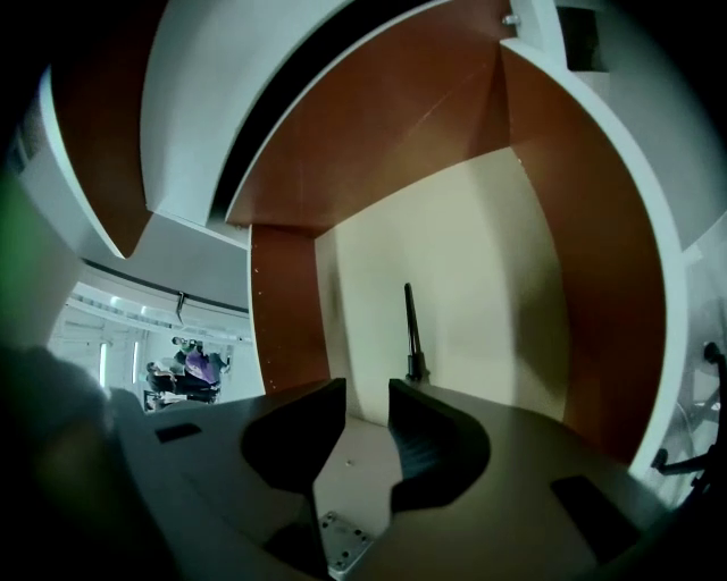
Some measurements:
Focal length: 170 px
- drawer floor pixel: x=478, y=272
